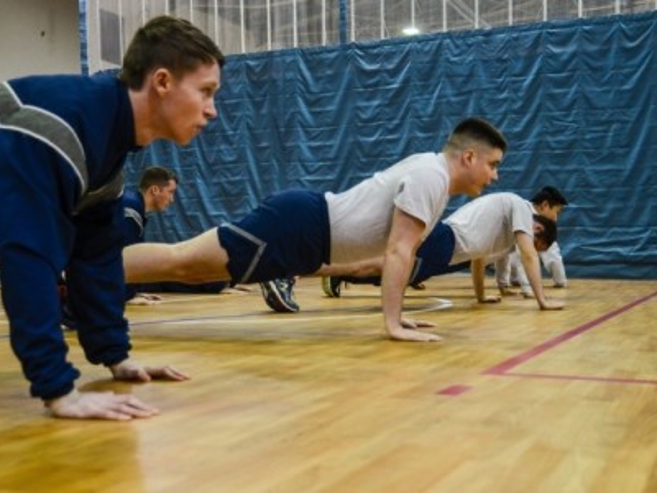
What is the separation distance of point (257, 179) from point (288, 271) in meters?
6.72

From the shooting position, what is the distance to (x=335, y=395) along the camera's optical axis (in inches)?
84.3

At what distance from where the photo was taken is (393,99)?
9764mm

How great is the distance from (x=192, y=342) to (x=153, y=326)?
835 millimetres

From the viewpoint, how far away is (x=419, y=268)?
16.9 ft

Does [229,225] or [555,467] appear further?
[229,225]

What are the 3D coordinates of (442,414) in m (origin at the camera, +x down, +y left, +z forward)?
(0.37, -0.25, 1.88)

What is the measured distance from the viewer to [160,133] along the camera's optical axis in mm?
2093

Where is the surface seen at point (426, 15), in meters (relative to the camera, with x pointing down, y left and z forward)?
(-2.65, -1.12, 9.76)

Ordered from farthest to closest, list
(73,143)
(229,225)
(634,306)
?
(634,306), (229,225), (73,143)

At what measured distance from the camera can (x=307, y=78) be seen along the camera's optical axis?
33.2ft

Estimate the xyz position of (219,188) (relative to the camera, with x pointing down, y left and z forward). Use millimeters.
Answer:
(-724, 1357, 10461)

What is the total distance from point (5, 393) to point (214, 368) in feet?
2.18

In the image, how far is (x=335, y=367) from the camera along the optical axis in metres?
2.65

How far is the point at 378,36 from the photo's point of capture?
9.94 m

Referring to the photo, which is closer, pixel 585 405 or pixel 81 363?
pixel 585 405

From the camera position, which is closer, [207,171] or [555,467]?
[555,467]

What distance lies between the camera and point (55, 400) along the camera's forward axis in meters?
1.78

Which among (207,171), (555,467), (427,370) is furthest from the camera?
(207,171)

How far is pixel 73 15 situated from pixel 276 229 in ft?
34.4

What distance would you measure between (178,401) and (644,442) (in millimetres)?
1063

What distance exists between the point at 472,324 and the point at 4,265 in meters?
2.80

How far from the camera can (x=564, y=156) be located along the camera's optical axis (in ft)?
30.0
